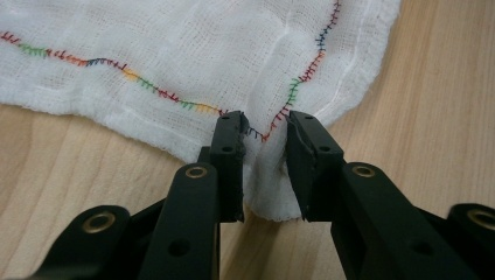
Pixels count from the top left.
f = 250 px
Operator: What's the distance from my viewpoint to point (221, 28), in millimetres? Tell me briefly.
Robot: Looking through the camera, point (221, 28) is about 118 millimetres away.
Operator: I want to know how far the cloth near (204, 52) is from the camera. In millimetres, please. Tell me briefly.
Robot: The cloth near (204, 52) lies at roughly 113 millimetres from the camera.
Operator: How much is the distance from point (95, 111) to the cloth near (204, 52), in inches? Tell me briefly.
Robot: The direct distance between point (95, 111) and the cloth near (204, 52) works out to 2.2 inches.
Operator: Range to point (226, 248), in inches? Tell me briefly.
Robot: The z-distance from the camera to point (226, 248) is 3.9 inches.
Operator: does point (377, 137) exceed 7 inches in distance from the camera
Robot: Nope.
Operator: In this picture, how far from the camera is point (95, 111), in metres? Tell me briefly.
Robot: The distance from the camera to point (95, 111) is 0.113 metres.
